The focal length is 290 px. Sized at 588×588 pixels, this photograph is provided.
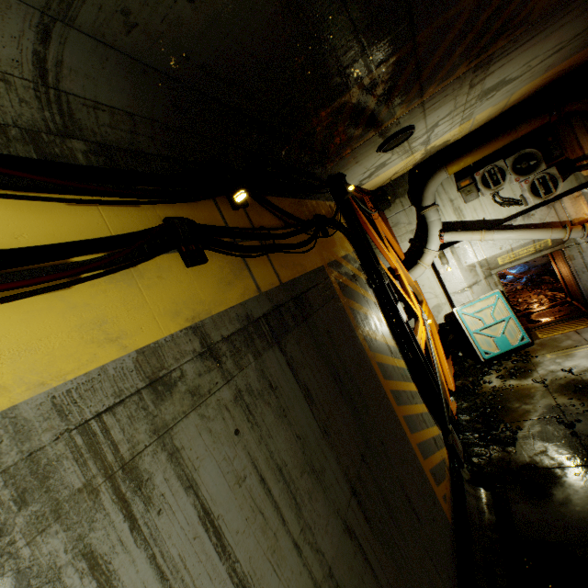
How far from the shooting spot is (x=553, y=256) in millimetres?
10883

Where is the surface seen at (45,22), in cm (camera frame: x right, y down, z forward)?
(-132, -144, 156)

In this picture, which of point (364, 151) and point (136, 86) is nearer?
point (136, 86)

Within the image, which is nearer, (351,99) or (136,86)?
(136,86)

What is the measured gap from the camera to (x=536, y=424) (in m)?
6.69

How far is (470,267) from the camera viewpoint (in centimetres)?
1045

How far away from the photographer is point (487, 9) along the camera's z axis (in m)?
3.39

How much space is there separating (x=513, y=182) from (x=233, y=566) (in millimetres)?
11560

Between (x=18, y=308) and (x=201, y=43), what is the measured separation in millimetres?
2105

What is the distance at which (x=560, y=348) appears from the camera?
8867 millimetres

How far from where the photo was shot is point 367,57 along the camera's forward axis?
3.18 metres

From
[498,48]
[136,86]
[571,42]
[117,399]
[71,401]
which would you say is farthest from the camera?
[571,42]

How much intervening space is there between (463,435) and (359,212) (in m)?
6.12

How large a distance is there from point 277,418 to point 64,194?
2061mm

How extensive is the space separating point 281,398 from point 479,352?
32.5 ft

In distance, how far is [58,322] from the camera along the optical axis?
1.42m

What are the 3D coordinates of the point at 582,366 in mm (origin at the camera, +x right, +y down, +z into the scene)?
(7608, 1905, 7766)

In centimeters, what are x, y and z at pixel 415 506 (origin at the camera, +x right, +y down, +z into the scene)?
(156, 272, 376)

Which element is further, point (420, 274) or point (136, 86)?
point (420, 274)

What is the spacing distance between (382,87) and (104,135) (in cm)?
359

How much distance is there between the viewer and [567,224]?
28.7 ft

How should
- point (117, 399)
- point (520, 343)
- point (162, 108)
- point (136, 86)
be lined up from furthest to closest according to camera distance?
point (520, 343)
point (162, 108)
point (136, 86)
point (117, 399)

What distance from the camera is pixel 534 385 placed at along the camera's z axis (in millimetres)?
7918
